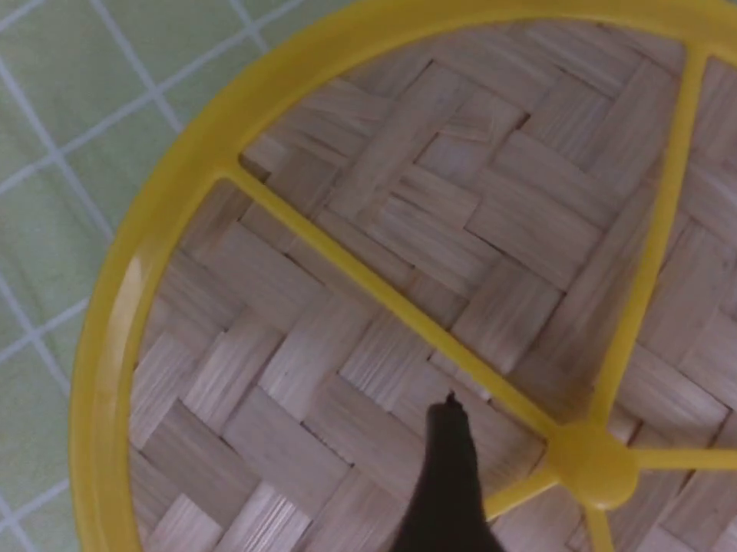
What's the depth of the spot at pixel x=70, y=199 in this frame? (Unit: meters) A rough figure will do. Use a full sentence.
The z-distance from the camera to the spot at pixel x=70, y=199 is 0.23 m.
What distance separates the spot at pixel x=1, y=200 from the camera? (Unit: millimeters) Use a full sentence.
From the lens, the spot at pixel x=1, y=200 is about 232 mm away.
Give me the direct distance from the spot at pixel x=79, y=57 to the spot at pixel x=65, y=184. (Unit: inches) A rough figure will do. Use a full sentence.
The estimated distance from the spot at pixel x=65, y=184 to the spot at pixel x=79, y=57 is 2 in.
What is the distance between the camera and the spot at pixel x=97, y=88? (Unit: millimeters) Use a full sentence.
Seen from the camera, the spot at pixel x=97, y=88 lies at a depth of 235 mm.
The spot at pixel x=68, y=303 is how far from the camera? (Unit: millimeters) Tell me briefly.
The depth of the spot at pixel x=68, y=303 is 232 mm.
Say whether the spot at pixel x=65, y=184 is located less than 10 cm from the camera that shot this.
nope
